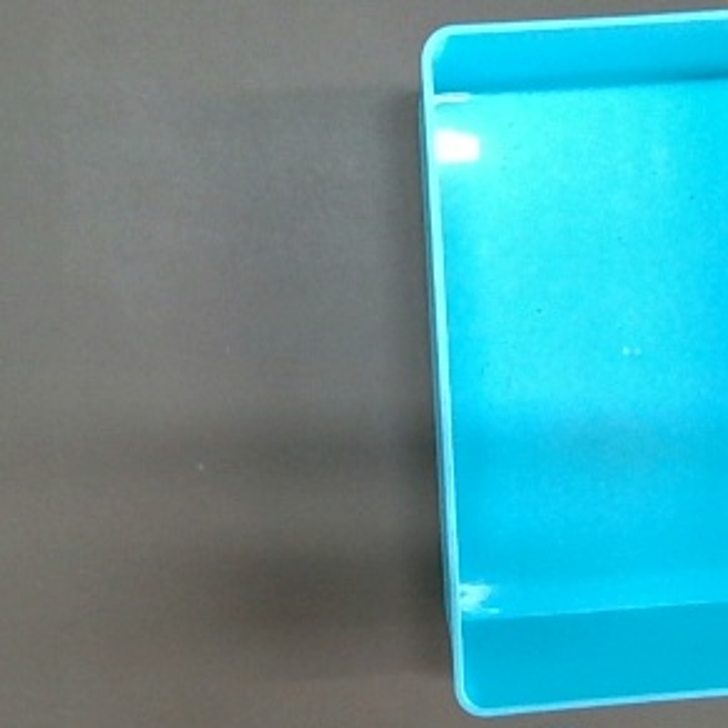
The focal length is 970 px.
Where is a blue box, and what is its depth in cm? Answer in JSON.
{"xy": [694, 213], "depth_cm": 53.4}
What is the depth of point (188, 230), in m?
0.531
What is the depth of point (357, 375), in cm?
54.3
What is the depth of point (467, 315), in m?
0.540
